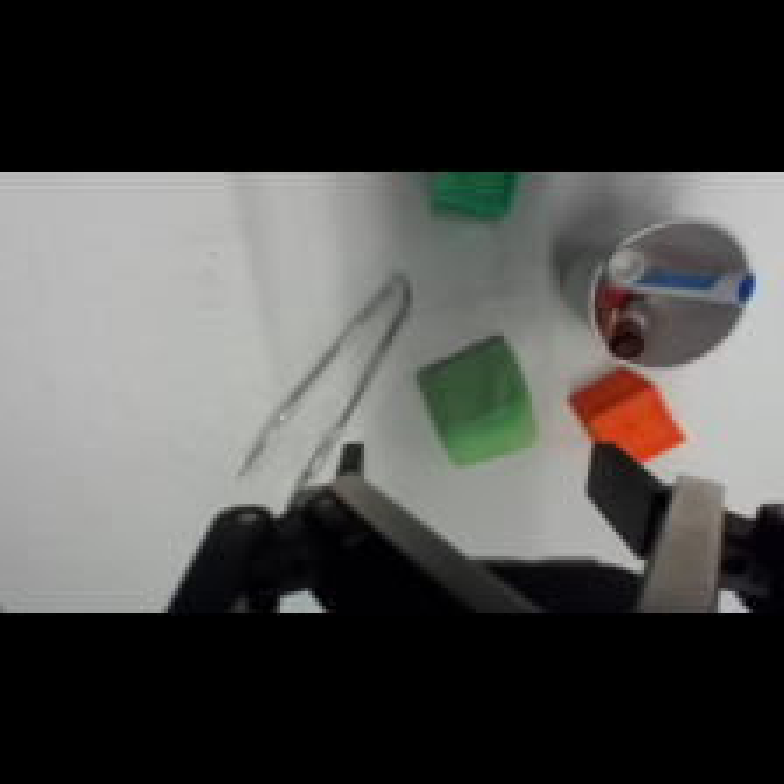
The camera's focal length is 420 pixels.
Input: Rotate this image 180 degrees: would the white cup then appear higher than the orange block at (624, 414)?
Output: no
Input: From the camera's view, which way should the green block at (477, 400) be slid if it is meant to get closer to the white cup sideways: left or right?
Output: right
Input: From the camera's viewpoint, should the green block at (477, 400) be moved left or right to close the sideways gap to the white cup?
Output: right
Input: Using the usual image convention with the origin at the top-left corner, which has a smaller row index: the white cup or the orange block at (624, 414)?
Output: the white cup
